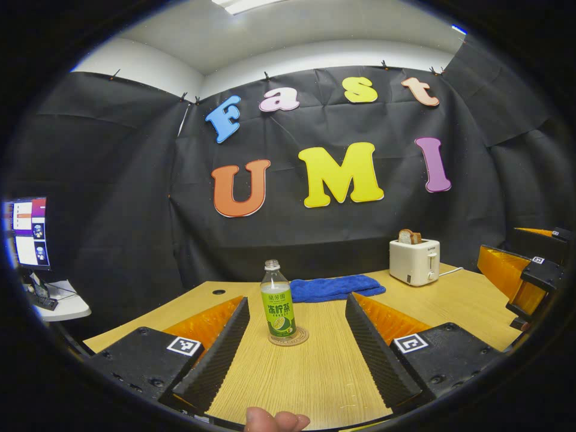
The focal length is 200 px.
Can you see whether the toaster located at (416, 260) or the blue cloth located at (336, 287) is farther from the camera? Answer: The blue cloth
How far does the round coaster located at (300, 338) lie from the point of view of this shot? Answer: 321 millimetres
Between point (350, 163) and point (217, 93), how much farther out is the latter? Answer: 264 millimetres
